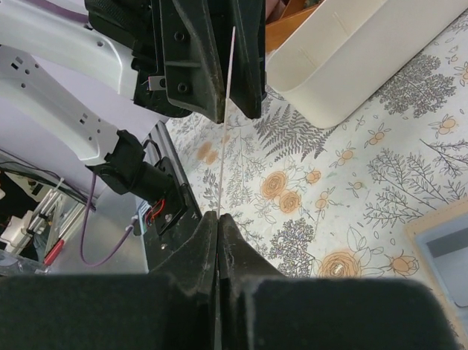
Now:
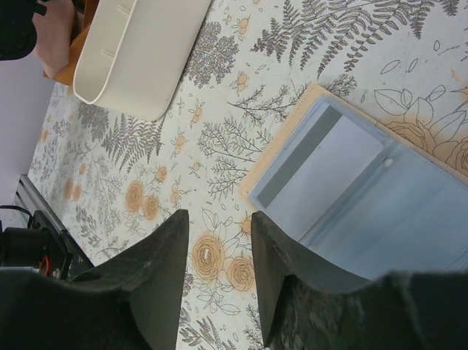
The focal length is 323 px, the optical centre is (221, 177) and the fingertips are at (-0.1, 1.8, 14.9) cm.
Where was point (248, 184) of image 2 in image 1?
[419, 226]
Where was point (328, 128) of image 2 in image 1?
out of view
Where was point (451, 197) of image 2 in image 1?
out of view
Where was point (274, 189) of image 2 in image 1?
[453, 244]
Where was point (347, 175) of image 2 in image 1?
out of view
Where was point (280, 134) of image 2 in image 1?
out of view
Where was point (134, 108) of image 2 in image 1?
[314, 111]
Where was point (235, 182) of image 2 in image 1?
[400, 218]
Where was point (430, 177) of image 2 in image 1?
out of view
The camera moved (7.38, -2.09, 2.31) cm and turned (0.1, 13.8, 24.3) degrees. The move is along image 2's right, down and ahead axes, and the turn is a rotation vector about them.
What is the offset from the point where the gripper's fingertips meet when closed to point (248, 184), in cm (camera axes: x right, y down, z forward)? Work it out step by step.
Same point in image 1: (419, 226)
Lens distortion: small
Without the rotation = (419, 226) rotated by (-0.1, -13.8, -24.3) degrees = (328, 160)
Parallax in x = 328 − 248 = 80 px
Pixels from centre = 328 − 221 = 107 px
Depth = (focal length × move right − pixels from centre × move ahead) ÷ parallax = (323 × 7.38 − 107 × 2.31) ÷ 80 = (2383.74 − 247.17) ÷ 80 = 2136.57 ÷ 80 = 26.7 cm
Right of the camera = (x − centre x) × depth ÷ focal length = (248 − 221) × 26.7 ÷ 323 = 2.2 cm
Down from the camera = (y − centre y) × depth ÷ focal length = (184 − 177) × 26.7 ÷ 323 = 0.6 cm
From the fingertips = (right, down, depth) − fingertips = (2.2, 0.6, 26.7) − (-0.1, 1.8, 14.9) = (2.3, -1.2, 11.8) cm
Is that point where the fingertips would close? no
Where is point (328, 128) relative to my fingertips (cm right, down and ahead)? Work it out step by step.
Same point in image 1: out of view, so can't triangulate
Estimated depth ≈ 21.6 cm
Right of the camera = (x − centre x) × depth ÷ focal length = (328 − 221) × 21.6 ÷ 323 = 7.2 cm
Down from the camera = (y − centre y) × depth ÷ focal length = (128 − 177) × 21.6 ÷ 323 = -3.3 cm
From the fingertips = (right, down, depth) − fingertips = (7.2, -3.3, 21.6) − (-0.1, 1.8, 14.9) = (7.3, -5.1, 6.7) cm
Is that point where the fingertips would close? no
